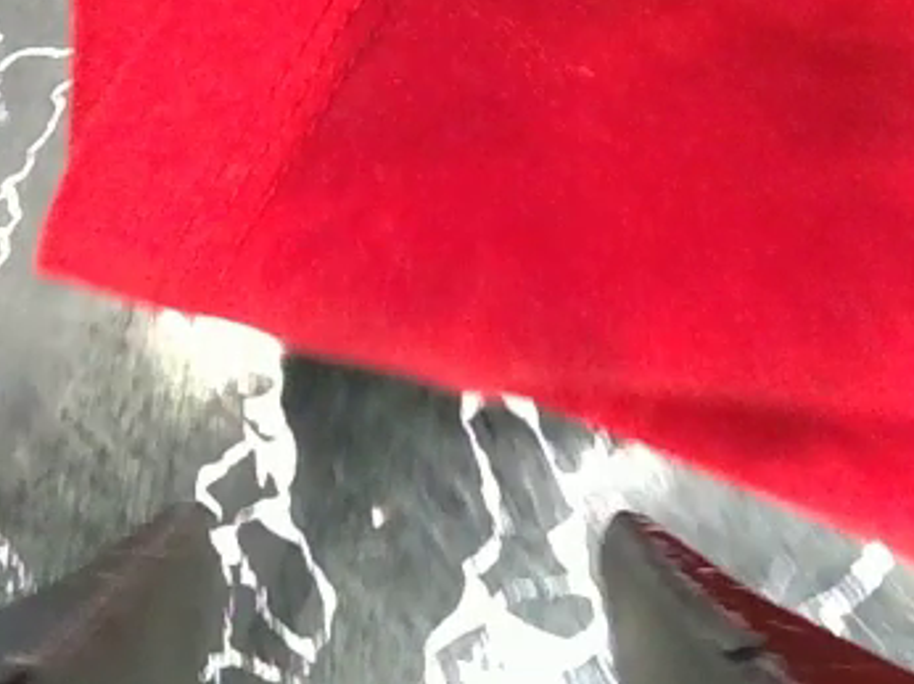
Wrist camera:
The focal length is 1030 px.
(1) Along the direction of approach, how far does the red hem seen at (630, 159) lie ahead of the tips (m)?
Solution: Roughly 0.028 metres.
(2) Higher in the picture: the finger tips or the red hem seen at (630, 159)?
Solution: The red hem seen at (630, 159) is higher in the picture.
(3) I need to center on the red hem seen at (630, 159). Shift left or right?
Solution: For the red hem seen at (630, 159), it's right.
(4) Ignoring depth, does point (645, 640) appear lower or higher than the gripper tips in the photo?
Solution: In the photo, point (645, 640) appears lower than the gripper tips.
